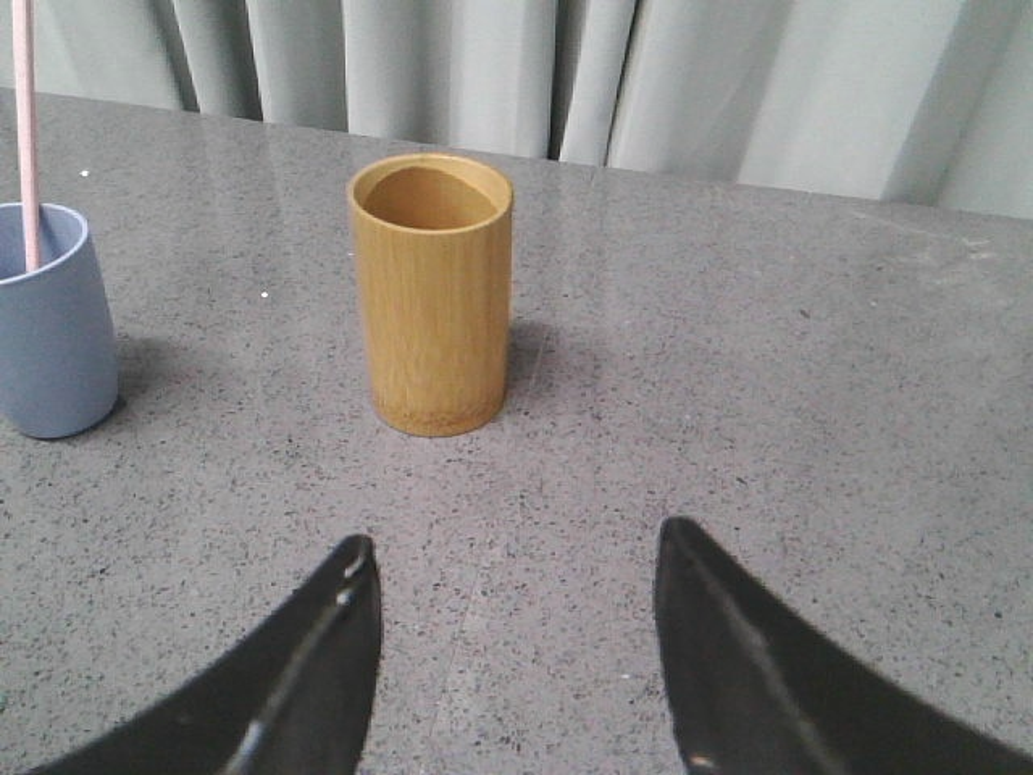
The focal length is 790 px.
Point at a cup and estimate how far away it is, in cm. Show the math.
Position in the image: (431, 213)
Edges: (430, 154), (430, 435)
Span in pixels = 435 - 154 = 281 px
Physical span ≈ 14.8 cm
Distance from the camera = focal length × physical span / span in pixels = 790 × 14.8 / 281 = 41.6 cm
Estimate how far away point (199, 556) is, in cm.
36.8
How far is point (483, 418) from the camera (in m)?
0.439
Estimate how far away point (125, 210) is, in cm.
60.9
